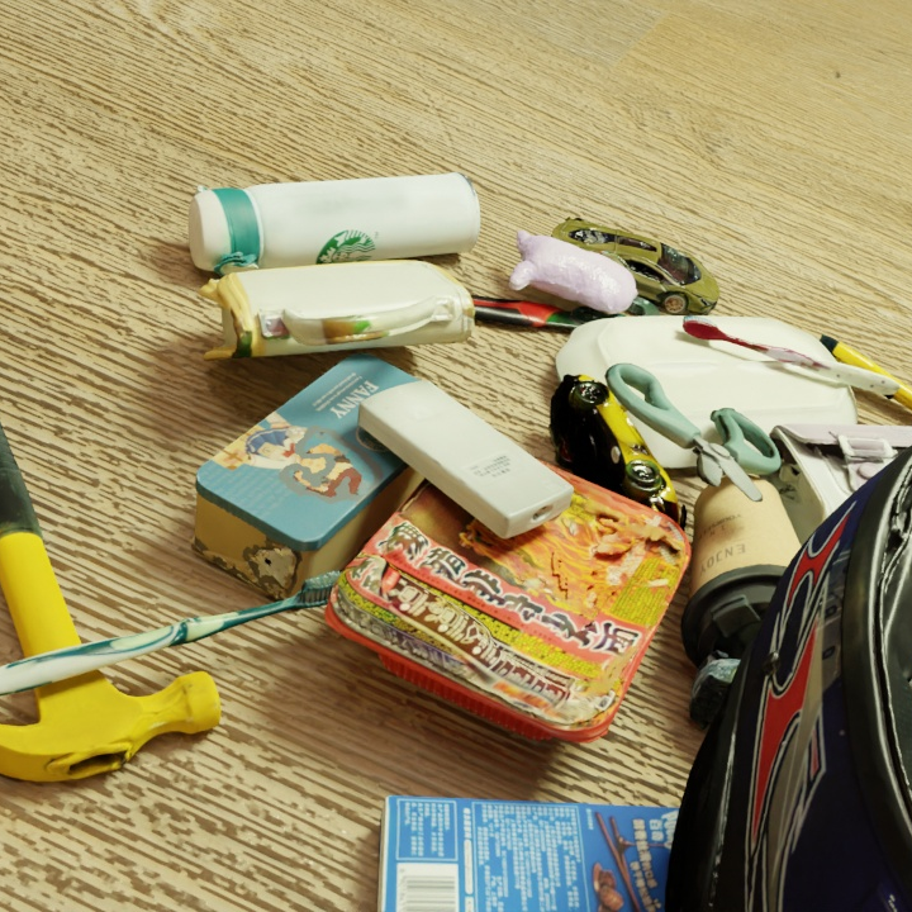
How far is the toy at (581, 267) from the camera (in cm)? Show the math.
Edges: (517, 264), (637, 295)
Physical size ≈ 10.1 cm
Apparent size = √((637 − 517)² + (295 − 264)²) = 124 px
Focal length ≈ 1160 px
Depth = focal length × physical size / apparent size = 1160 × 10.1 / 124 = 94.5 cm
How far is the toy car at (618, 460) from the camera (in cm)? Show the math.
Edges: (575, 375), (679, 525)
Physical size ≈ 12.3 cm
Apparent size = √((679 − 575)² + (525 − 375)²) = 183 px
Depth = focal length × physical size / apparent size = 1160 × 12.3 / 183 = 78.0 cm
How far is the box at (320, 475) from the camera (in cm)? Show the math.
Edges: (194, 540), (416, 378)
Physical size ≈ 17.0 cm
Apparent size = √((416 − 194)² + (540 − 378)²) = 275 px
Depth = focal length × physical size / apparent size = 1160 × 17.0 / 275 = 71.7 cm
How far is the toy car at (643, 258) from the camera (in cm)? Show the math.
Edges: (568, 218), (706, 314)
Physical size ≈ 14.7 cm
Apparent size = √((706 − 568)² + (314 − 218)²) = 168 px
Depth = focal length × physical size / apparent size = 1160 × 14.7 / 168 = 101.5 cm
